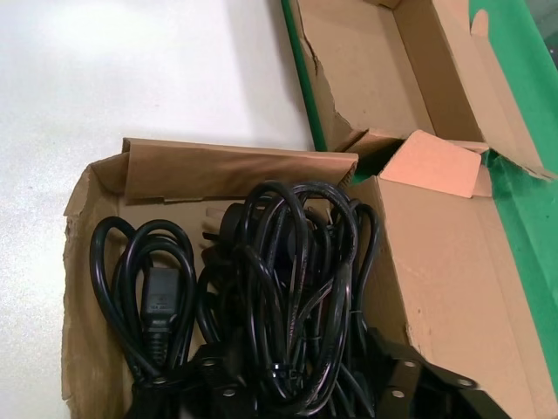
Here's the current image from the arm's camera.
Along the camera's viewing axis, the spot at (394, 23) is 45.1 centimetres out.
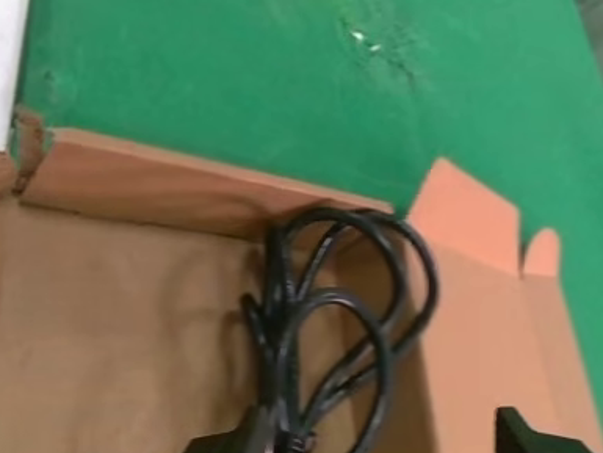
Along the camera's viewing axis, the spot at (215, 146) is 34.1 centimetres out.
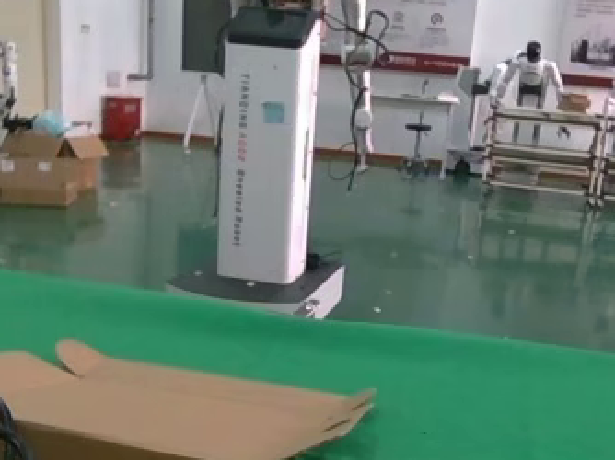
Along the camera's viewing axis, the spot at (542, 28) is 628.1 centimetres out.
